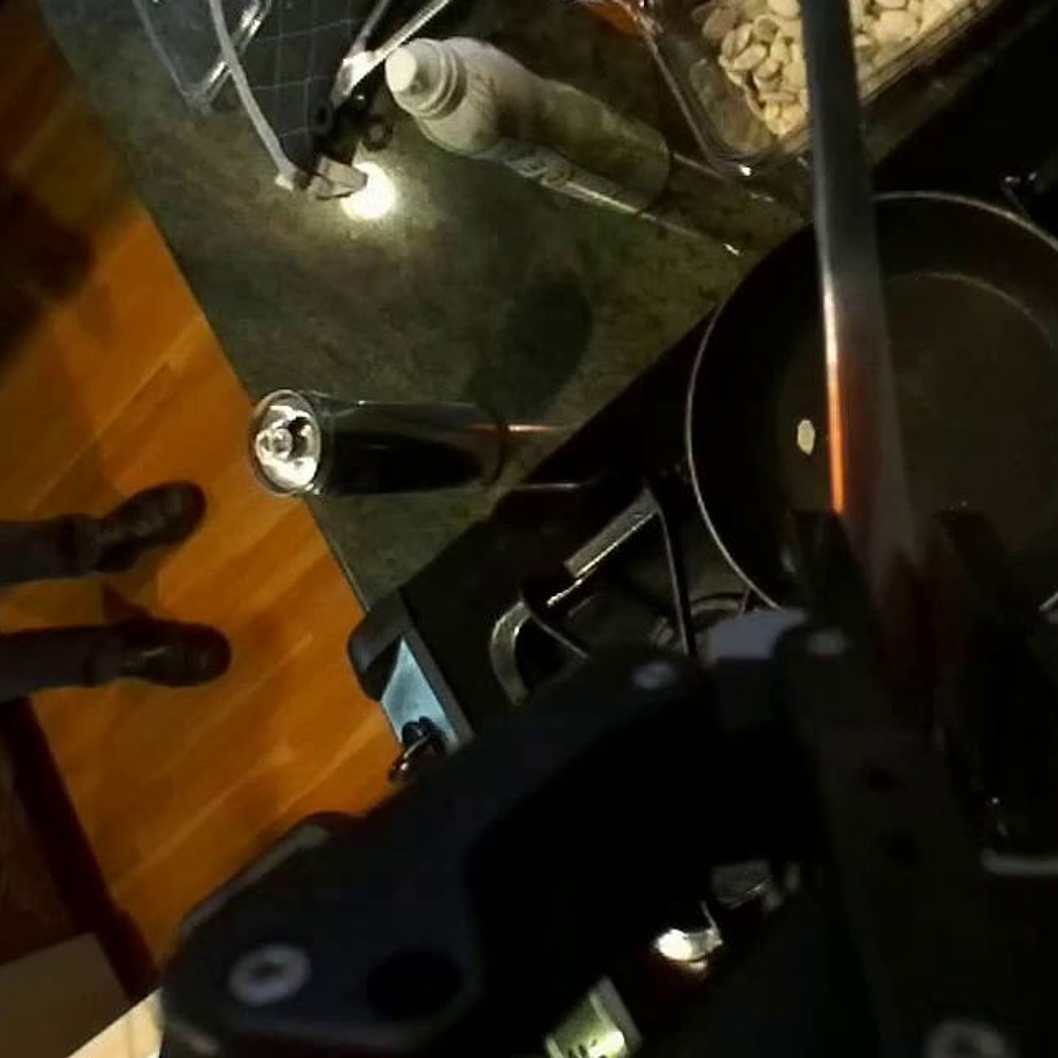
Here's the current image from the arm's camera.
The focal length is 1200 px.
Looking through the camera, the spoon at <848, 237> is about 16 cm away.
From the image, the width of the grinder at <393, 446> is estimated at 5 cm.
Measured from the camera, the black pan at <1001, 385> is 54 cm away.
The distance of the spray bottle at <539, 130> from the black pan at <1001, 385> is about 25 cm.
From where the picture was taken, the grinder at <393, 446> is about 66 cm away.
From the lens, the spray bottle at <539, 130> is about 58 cm away.
